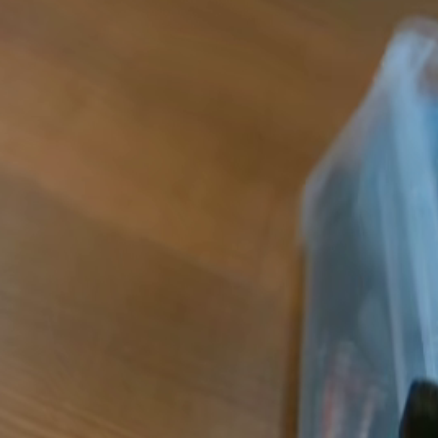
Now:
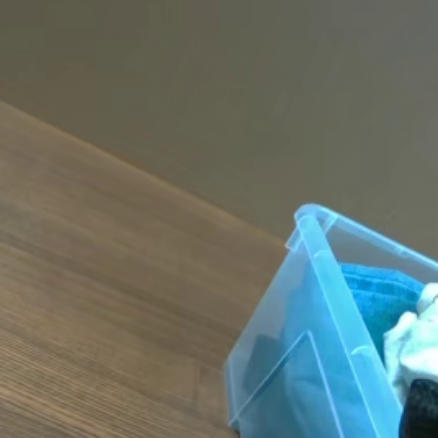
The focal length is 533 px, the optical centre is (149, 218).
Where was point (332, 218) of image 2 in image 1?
[428, 48]
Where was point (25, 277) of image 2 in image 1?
[115, 104]
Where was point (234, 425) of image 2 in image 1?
[301, 245]
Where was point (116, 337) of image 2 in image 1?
[199, 162]
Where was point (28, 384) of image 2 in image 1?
[118, 203]
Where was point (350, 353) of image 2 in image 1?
[410, 196]
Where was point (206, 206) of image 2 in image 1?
[306, 24]
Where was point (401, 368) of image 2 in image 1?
out of view
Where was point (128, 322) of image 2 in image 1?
[211, 149]
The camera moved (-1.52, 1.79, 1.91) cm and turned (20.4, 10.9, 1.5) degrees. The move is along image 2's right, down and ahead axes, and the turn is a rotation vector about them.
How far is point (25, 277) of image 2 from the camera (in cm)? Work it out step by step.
In image 1: (115, 104)
Lens distortion: small
Corrected for the turn = (115, 104) rotated by (-20.4, -10.9, -1.5) degrees = (10, 298)
Disparity in y = 298 - 277 = 21 px
Pixels from centre = 298 - 218 = 80 px
Depth = (focal length * move down - pixels from centre * move ahead) / disparity = (533 * 1.79 - 80 * 1.91) / 21 = (954.07 - 152.8) / 21 = 801.27 / 21 = 38.2 cm
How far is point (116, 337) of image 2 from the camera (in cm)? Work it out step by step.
In image 1: (199, 162)
Lens distortion: small
Corrected for the turn = (199, 162) rotated by (-20.4, -10.9, -1.5) degrees = (97, 356)
Disparity in x = 97 - 116 = -19 px
Pixels from centre = 97 - 149 = -52 px
Depth = (focal length * move right - pixels from centre * move ahead) / disparity = (533 * (-1.52) - (-52) * 1.91) / (-19) = (-810.16 - (-99.32)) / (-19) = -710.84 / (-19) = 37.4 cm
